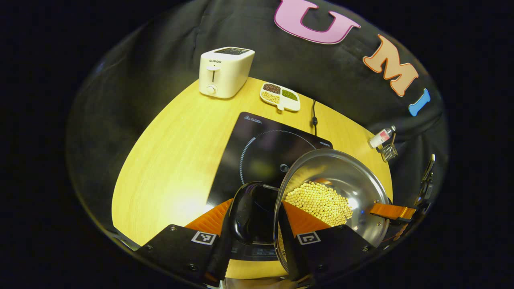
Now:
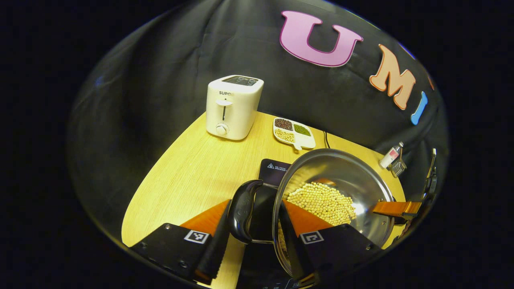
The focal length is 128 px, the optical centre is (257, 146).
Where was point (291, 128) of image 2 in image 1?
[279, 92]
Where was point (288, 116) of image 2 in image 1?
[278, 83]
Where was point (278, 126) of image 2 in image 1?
[266, 89]
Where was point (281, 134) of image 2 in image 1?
[267, 96]
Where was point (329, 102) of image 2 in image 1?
[319, 74]
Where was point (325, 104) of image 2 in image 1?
[316, 75]
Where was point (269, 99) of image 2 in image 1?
[260, 67]
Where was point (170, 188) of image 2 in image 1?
[163, 137]
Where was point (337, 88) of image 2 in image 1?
[328, 62]
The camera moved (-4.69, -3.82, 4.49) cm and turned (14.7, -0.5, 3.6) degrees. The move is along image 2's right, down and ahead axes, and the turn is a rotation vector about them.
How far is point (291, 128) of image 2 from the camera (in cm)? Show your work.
Same point in image 1: (279, 92)
Lens distortion: too large to triangulate
Depth by eye ≈ 44.0 cm
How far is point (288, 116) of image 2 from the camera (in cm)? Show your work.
Same point in image 1: (278, 83)
Lens distortion: too large to triangulate
Depth by eye ≈ 50.8 cm
